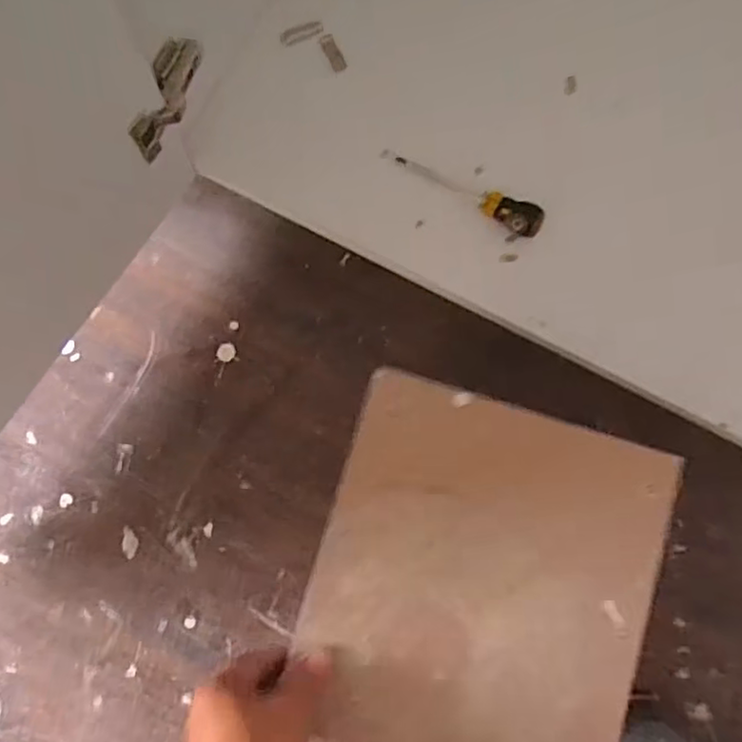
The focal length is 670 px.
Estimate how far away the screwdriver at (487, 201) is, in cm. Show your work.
Edges: (382, 156), (545, 215)
Physical size parallel to the image plane ≈ 17.1 cm
Size in the image = √((545 - 382)² + (215 - 156)²) = 173 px
Depth = focal length · physical size / size in the image = 670 · 17.1 / 173 = 66.2 cm
